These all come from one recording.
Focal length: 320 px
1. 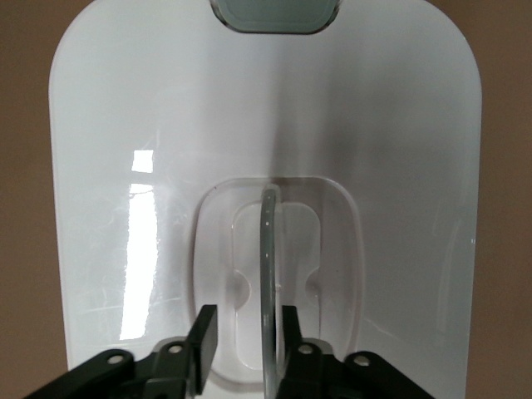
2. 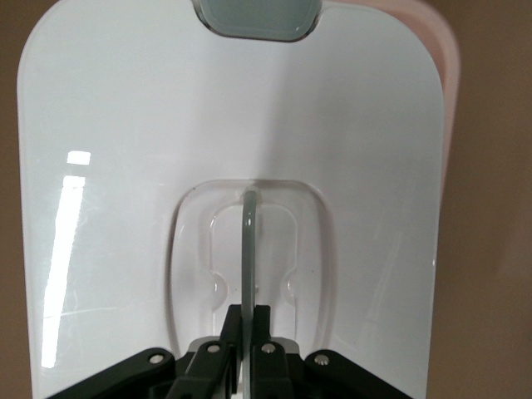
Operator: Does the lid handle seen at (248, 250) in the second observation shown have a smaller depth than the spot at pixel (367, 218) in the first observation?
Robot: yes
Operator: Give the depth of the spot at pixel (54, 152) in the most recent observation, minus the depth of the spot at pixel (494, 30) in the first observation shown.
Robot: -12.7 cm
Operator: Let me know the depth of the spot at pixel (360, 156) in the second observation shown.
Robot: 20.4 cm
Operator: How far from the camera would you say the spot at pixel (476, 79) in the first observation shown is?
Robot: 19.6 cm
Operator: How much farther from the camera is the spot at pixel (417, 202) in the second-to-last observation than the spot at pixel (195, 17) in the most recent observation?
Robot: 3.4 cm
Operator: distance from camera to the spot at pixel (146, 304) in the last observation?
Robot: 19.8 cm
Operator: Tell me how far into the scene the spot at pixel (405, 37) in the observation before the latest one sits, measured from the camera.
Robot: 19.0 cm
